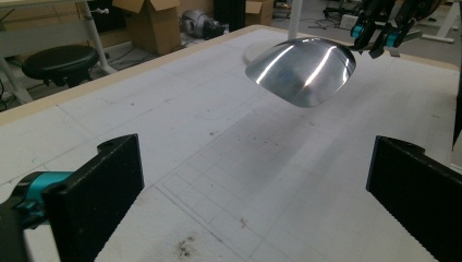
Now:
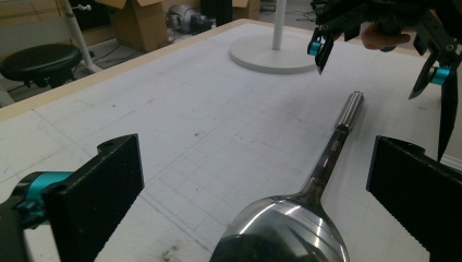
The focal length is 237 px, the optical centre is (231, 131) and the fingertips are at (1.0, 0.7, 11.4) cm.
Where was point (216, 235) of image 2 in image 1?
[230, 228]
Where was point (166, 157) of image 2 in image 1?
[182, 154]
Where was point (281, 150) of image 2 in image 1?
[293, 151]
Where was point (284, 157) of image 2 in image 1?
[297, 158]
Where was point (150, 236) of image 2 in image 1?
[168, 226]
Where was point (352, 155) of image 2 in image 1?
[364, 159]
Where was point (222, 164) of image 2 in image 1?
[236, 162]
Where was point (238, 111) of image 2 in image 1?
[251, 113]
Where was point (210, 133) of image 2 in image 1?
[225, 133]
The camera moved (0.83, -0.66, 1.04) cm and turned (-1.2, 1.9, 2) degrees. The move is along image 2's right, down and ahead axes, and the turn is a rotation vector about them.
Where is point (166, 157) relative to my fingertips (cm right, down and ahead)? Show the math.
Same point in image 1: (182, 154)
Lens distortion: small
With the camera's turn undone = (182, 154) rotated by (1.2, -1.9, -2) degrees = (175, 151)
Disparity in x = 175 - 166 = 9 px, too small to triangulate
Depth by eye ≈ 28.2 cm
Right of the camera = (x - centre x) * depth / focal length = (166 - 231) * 28.2 / 237 = -7.7 cm
Down from the camera = (y - centre y) * depth / focal length = (157 - 131) * 28.2 / 237 = 3.1 cm
Offset = (right, down, depth) - fingertips = (-7.7, 3.1, 28.2) - (1.0, 0.7, 11.4) = (-8.7, 2.4, 16.8) cm
Would closing now pinch that exact spot? no
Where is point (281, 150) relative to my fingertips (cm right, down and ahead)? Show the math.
Same point in image 1: (293, 151)
Lens distortion: small
With the camera's turn undone = (293, 151) rotated by (1.2, -1.9, -2) degrees = (285, 144)
Disparity in y = 144 - 150 = -6 px, too small to triangulate
Depth by eye ≈ 29.3 cm
Right of the camera = (x - centre x) * depth / focal length = (281 - 231) * 29.3 / 237 = 6.2 cm
Down from the camera = (y - centre y) * depth / focal length = (150 - 131) * 29.3 / 237 = 2.3 cm
Offset = (right, down, depth) - fingertips = (6.2, 2.3, 29.3) - (1.0, 0.7, 11.4) = (5.2, 1.6, 17.9) cm
Would closing now pinch that exact spot? no
